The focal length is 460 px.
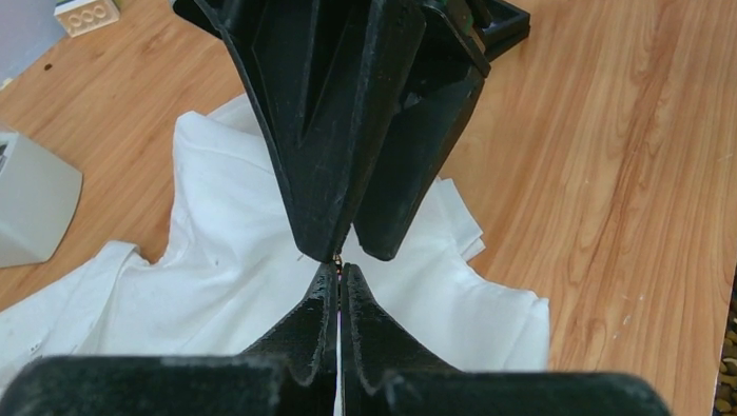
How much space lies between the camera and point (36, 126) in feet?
1.498

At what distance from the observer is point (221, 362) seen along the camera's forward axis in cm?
3.3

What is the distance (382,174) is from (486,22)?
0.066 meters

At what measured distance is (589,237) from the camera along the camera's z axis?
28.5cm

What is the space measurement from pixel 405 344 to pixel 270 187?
0.481 ft

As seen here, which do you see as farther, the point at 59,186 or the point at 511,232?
the point at 59,186

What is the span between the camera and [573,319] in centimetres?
25.8

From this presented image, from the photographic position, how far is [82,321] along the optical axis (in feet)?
0.906

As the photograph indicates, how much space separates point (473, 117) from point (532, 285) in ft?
0.472

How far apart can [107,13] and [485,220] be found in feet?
1.736

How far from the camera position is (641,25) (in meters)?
0.382

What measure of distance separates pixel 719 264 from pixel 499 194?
5.00 inches

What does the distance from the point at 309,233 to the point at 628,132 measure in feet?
0.922

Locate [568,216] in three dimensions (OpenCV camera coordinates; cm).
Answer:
(12.7, 0.6, 29.5)

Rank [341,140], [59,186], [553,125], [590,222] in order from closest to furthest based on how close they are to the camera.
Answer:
1. [341,140]
2. [590,222]
3. [553,125]
4. [59,186]

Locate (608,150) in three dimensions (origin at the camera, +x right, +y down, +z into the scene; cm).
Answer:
(16.4, -3.9, 31.9)

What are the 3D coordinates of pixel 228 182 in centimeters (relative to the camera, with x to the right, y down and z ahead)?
(-6.9, -1.2, 22.2)

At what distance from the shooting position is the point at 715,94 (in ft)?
1.084

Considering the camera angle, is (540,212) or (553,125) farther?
(553,125)

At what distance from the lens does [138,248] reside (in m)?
0.326

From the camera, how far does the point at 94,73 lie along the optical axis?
0.494 m

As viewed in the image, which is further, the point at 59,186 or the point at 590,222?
the point at 59,186

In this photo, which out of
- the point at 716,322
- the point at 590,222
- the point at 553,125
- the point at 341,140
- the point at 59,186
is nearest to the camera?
the point at 341,140
